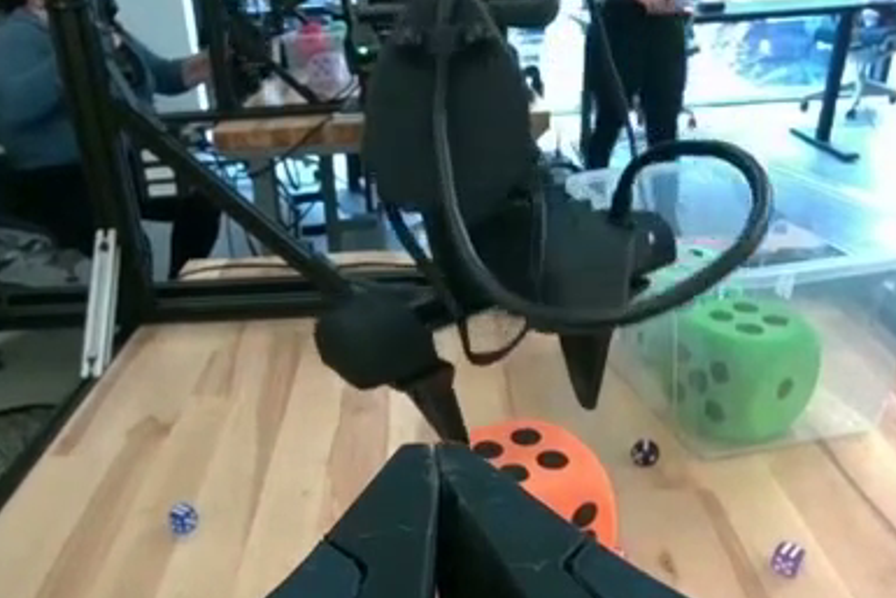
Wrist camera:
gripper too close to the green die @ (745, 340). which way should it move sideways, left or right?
left

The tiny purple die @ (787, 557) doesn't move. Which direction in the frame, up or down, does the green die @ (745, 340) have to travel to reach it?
down

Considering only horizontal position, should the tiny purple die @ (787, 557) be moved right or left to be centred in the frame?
left

